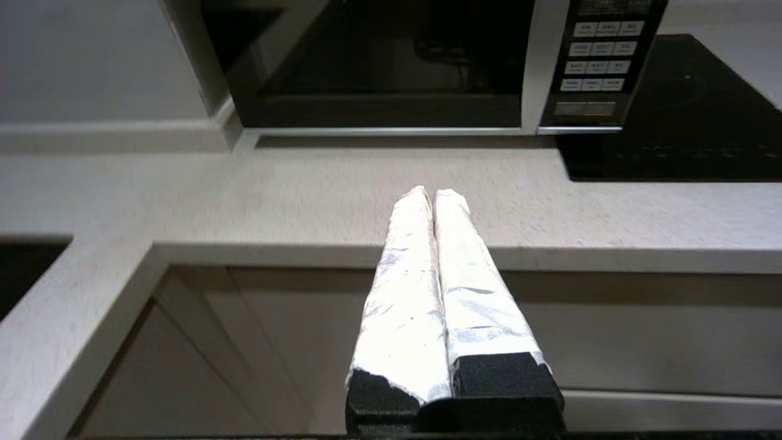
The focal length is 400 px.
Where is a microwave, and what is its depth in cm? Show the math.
Location: (343, 68)
Endpoints: (221, 67), (643, 67)
Apparent span = 643 - 221 = 422 px
Real span ≈ 49.1 cm
Depth = focal length × real span / apparent span = 400 × 49.1 / 422 = 46.5 cm
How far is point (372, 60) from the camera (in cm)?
46.7
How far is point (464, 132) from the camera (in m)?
0.51
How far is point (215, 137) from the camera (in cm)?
54.2
